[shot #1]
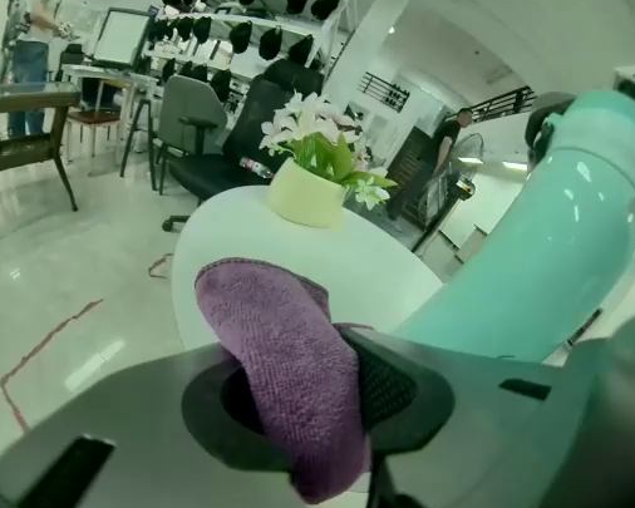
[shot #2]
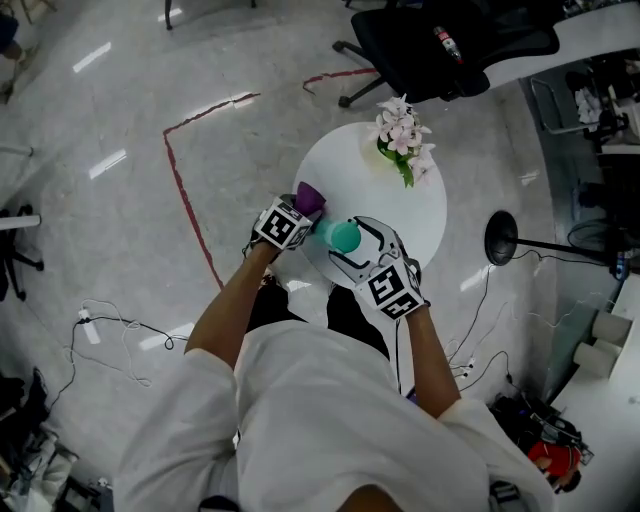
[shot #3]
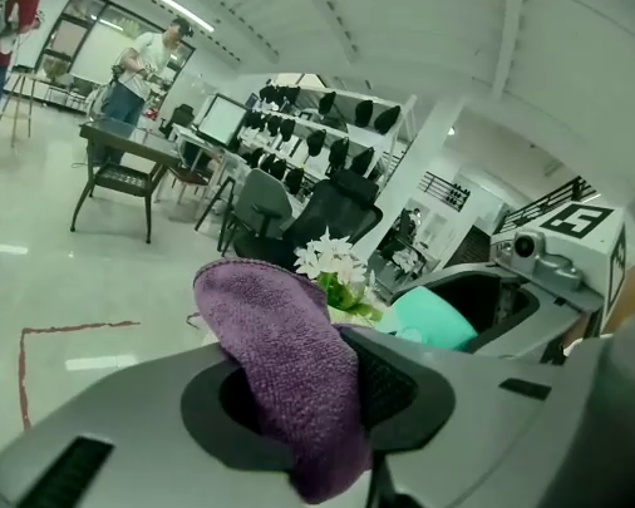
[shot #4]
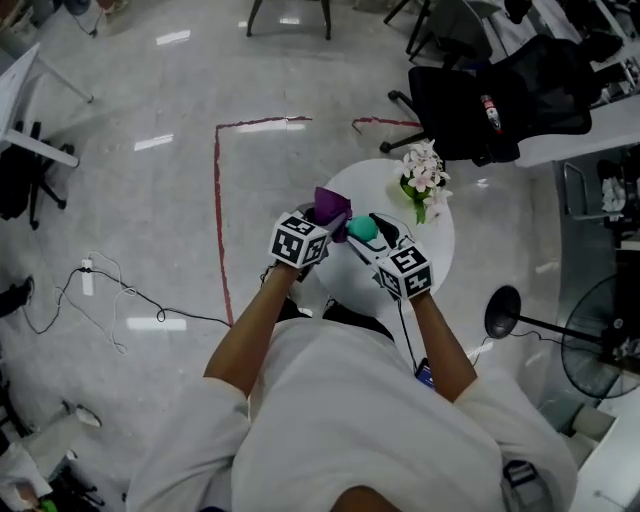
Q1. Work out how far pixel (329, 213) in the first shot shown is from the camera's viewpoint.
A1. Roughly 0.312 metres from the viewpoint.

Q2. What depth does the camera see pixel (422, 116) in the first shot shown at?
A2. I'd say 5.292 metres.

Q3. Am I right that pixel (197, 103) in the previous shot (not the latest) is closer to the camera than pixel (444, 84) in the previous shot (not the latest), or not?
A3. No

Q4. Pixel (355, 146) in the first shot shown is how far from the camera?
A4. The camera is 0.266 metres from pixel (355, 146) in the first shot shown.

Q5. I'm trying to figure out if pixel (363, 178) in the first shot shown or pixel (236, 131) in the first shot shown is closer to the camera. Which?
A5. Pixel (363, 178) in the first shot shown, by the look of it.

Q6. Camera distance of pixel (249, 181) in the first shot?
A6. I'd estimate 0.890 metres.

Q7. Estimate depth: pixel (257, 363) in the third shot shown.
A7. The camera is 0.069 metres from pixel (257, 363) in the third shot shown.

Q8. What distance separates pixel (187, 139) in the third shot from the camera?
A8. Roughly 1.361 metres.

